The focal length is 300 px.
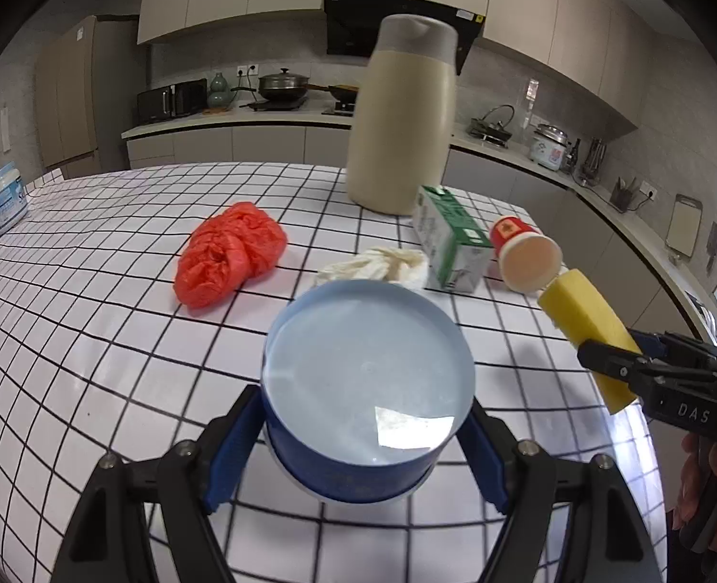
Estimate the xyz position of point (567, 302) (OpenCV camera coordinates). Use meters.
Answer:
(0.135, 0.005, 0.154)

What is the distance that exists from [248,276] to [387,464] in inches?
7.67

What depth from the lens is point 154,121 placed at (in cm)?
134.3

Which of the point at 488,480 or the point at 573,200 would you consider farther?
the point at 573,200

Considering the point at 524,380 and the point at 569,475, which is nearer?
the point at 569,475

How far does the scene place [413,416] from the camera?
7.7cm

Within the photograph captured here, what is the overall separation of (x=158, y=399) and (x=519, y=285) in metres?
0.328

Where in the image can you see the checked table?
(100, 320)

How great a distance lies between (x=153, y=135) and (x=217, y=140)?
19.70 inches

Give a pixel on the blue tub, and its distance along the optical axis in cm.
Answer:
(363, 397), 8.0 cm

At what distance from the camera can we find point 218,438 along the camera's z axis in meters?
0.071

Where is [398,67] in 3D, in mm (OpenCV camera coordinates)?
(44, -248, 251)

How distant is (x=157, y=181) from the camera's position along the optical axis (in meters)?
0.403

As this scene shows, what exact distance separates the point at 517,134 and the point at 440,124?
2009 millimetres

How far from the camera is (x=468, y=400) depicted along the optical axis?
0.266 ft

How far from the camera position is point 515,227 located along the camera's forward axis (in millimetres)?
283

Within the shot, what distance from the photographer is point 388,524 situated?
0.114 meters

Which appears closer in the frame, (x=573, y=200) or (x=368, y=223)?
(x=368, y=223)

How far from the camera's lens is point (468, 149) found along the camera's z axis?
138.5 centimetres
